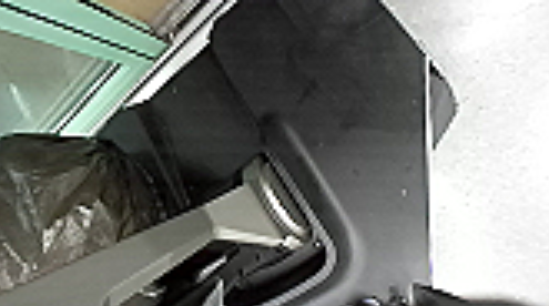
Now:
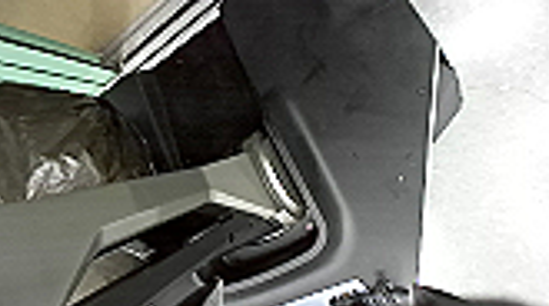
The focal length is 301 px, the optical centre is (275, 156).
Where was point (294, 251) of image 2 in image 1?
[304, 274]
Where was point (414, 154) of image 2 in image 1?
[414, 167]
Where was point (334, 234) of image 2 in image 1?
[343, 253]
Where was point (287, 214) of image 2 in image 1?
[294, 238]
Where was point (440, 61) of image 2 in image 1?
[431, 72]
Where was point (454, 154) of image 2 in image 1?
[457, 154]
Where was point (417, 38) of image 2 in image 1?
[406, 51]
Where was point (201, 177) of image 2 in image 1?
[205, 216]
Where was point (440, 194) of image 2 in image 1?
[448, 196]
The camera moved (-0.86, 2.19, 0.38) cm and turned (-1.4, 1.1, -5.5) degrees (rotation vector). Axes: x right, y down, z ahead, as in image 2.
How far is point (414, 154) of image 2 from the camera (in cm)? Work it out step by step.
Match in image 1: (414, 167)
Lens distortion: small
Corrected for the turn = (414, 167) rotated by (1.4, -1.1, 5.5) degrees = (406, 172)
Disparity in y = 172 - 154 = 18 px
Pixels from centre = 172 - 156 = 16 px
Depth = (focal length * move down - pixels from centre * move ahead) / disparity = (301 * 2.19 - 16 * 0.38) / 18 = (659.19 - 6.08) / 18 = 653.11 / 18 = 36.3 cm
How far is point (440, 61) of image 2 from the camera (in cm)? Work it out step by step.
Match in image 1: (431, 72)
Lens distortion: small
Corrected for the turn = (431, 72) rotated by (1.4, -1.1, 5.5) degrees = (432, 80)
Disparity in y = 80 - 61 = 19 px
Pixels from centre = 80 - 156 = -76 px
Depth = (focal length * move down - pixels from centre * move ahead) / disparity = (301 * 2.19 - (-76) * 0.38) / 19 = (659.19 - (-28.88)) / 19 = 688.07 / 19 = 36.2 cm
